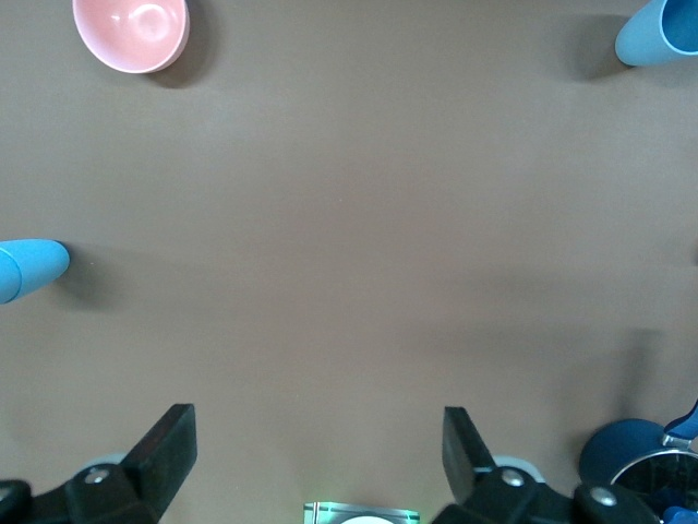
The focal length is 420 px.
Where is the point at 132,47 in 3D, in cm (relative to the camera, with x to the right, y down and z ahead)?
(-28.4, -28.0, 54.1)

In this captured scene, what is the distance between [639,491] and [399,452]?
0.348 metres

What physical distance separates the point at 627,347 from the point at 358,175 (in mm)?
476

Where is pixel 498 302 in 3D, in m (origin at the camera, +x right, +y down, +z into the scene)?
(0.216, 0.058, 0.619)

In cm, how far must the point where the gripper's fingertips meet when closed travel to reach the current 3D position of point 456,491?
5.6

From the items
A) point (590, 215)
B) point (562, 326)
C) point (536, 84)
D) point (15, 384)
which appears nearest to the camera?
point (536, 84)

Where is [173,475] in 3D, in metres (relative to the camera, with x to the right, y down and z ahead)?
(-0.056, 0.067, 0.132)

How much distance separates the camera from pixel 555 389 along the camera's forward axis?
647mm

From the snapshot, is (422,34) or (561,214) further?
(561,214)

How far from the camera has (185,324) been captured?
64.9 centimetres

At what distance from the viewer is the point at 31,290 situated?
554 millimetres

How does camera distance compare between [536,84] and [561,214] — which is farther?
[561,214]

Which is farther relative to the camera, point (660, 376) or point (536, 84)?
point (660, 376)

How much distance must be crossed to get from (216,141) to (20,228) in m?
0.333

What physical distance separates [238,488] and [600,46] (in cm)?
85.7

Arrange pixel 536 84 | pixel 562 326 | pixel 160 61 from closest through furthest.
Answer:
pixel 160 61 < pixel 536 84 < pixel 562 326

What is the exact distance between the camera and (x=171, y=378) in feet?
2.206

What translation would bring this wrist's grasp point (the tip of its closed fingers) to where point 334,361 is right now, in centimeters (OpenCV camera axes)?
(-1.6, 9.2, 48.9)

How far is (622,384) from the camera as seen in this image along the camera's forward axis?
25.24 inches

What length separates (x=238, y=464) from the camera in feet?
2.319

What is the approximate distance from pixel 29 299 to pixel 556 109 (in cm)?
81.9

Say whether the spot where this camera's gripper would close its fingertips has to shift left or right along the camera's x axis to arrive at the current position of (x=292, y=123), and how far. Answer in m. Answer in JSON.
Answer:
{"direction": "left", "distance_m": 0.069}

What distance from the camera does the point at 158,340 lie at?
0.657 meters

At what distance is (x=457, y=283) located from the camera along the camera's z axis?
61.4 centimetres

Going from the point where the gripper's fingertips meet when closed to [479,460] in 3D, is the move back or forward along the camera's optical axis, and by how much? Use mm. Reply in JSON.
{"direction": "back", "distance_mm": 49}

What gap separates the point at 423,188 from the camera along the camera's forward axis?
1.915 feet

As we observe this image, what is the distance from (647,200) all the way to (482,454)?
606 millimetres
